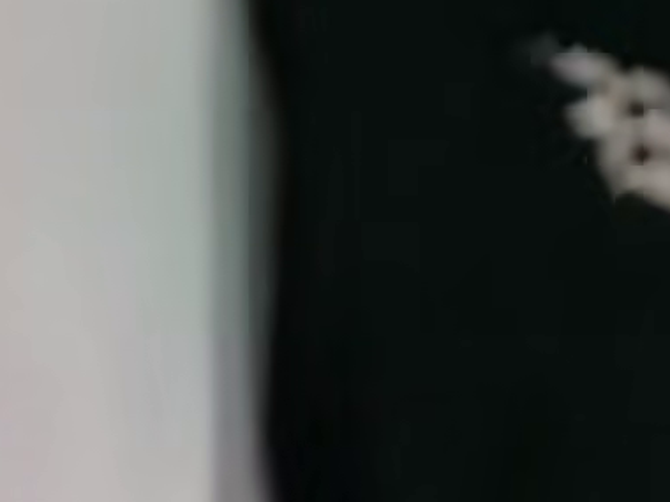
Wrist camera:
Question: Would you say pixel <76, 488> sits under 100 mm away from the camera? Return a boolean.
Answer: false

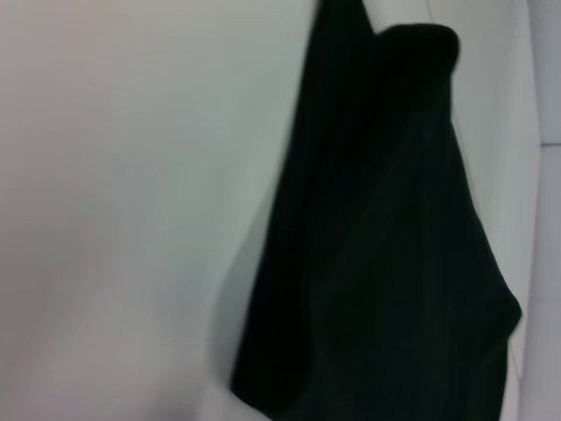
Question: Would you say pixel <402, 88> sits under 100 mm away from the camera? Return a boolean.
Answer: false

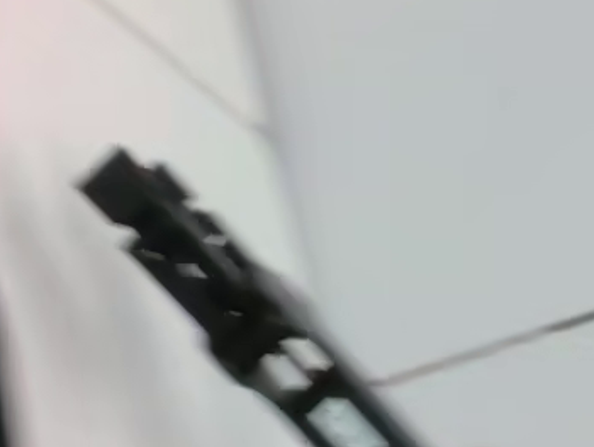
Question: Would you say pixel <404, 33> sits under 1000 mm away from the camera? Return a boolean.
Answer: true

